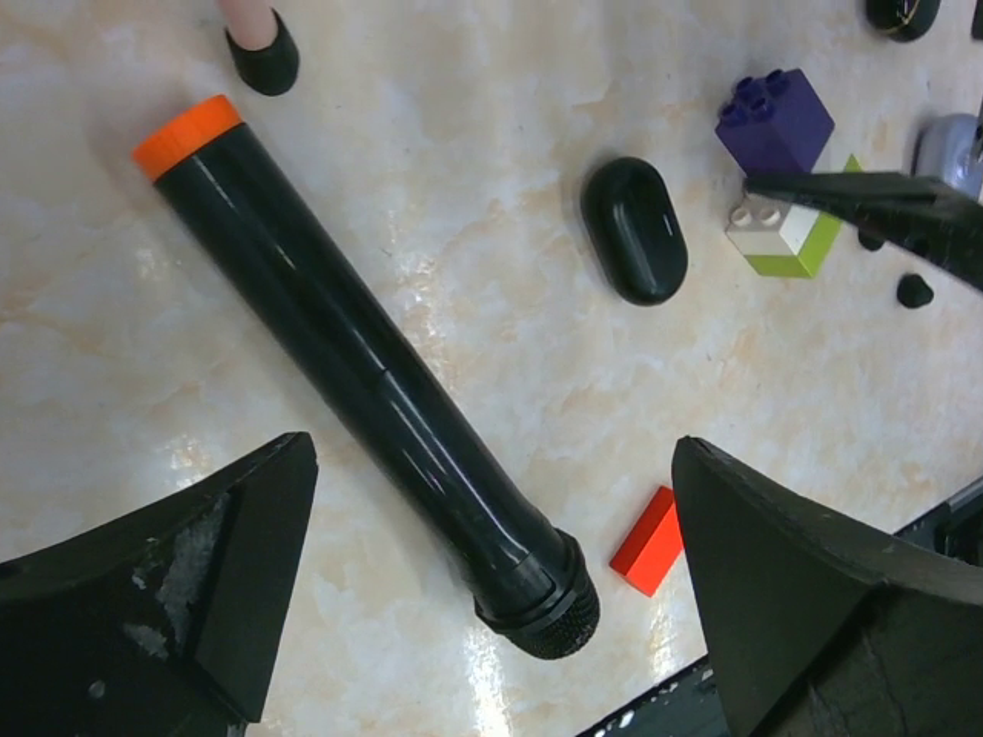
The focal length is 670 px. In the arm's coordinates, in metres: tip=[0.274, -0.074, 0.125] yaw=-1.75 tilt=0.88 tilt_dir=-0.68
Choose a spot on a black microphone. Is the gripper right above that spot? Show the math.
Black microphone: at (364, 376)
Where the gripper would land: (368, 401)
Offset right in the picture ~ -0.001 m
Offset up in the picture ~ 0.009 m
Picture right, in the arm's axes = (cos(yaw), sin(yaw)) = (cos(-1.75), sin(-1.75)) = (-0.178, -0.984)
Picture up, in the arm's axes = (-sin(yaw), cos(yaw)) = (0.984, -0.178)
Move = offset right * picture right + offset up * picture up = -0.001 * (-0.178, -0.984) + 0.009 * (0.984, -0.178) = (0.009, -0.001) m
Target = tip + move = (0.274, -0.074) + (0.009, -0.001) = (0.283, -0.075) m
Length of the move = sqrt(0.009**2 + (-0.001)**2) = 0.009 m
Lined up (within 0.02 m)? 0.009 < 0.02, so yes
